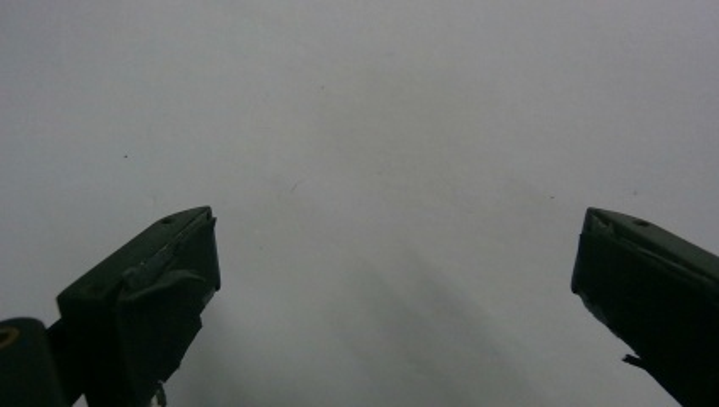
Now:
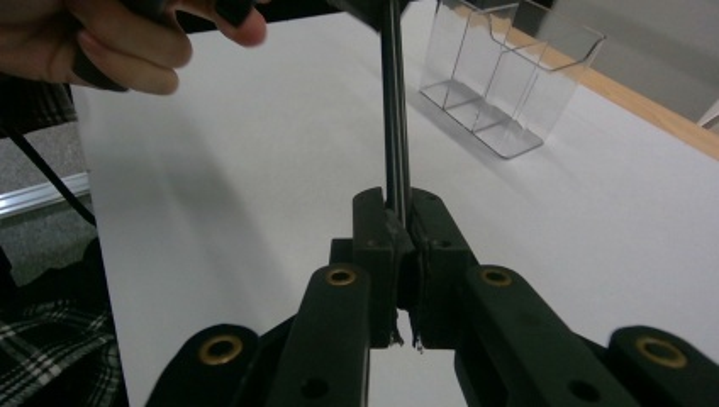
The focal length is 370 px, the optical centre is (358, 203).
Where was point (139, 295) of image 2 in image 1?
out of view
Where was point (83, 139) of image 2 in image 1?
out of view
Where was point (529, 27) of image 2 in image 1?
out of view
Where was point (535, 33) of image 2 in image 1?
out of view
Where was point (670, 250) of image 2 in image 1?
out of view
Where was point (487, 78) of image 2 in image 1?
out of view
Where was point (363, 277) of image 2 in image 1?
on the gripper
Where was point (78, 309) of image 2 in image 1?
out of view
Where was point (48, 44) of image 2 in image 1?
out of view
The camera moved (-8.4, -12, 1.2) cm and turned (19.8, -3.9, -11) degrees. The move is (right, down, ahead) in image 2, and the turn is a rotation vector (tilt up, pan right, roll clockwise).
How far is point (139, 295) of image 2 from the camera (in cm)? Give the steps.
Same point in image 1: out of view, so can't triangulate
Depth ≈ 21.3 cm
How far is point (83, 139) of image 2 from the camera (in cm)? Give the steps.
Same point in image 1: out of view, so can't triangulate
Depth ≈ 29.5 cm
